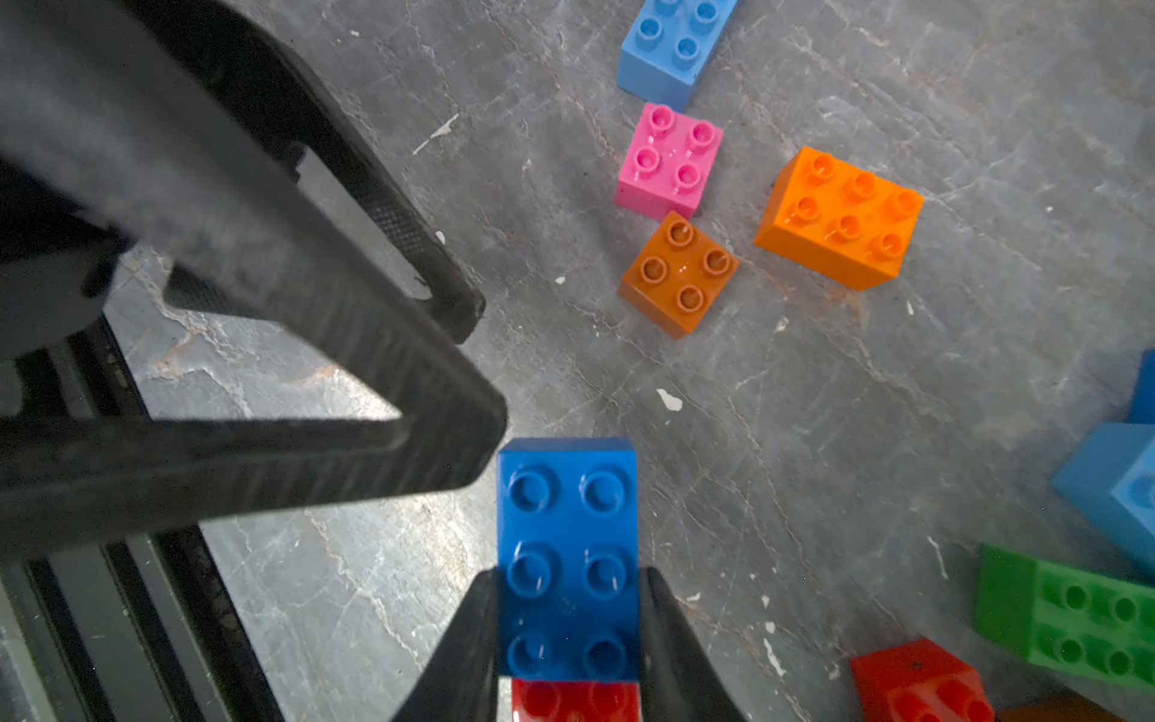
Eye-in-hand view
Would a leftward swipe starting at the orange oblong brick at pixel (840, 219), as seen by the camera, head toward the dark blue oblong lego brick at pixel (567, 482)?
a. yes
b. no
a. yes
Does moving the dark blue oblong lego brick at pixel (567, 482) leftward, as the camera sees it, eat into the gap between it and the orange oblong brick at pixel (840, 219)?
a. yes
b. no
b. no
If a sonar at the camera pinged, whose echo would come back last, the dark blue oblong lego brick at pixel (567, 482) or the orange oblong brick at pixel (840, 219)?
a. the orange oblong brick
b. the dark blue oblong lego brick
a. the orange oblong brick
